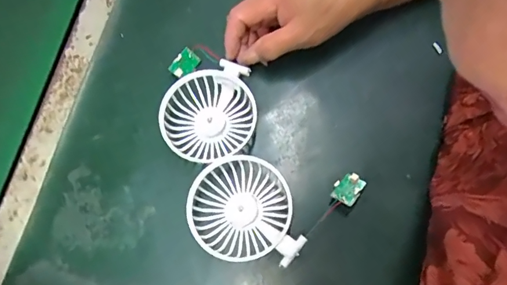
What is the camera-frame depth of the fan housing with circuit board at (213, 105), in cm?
40.9
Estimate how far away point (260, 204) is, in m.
0.36
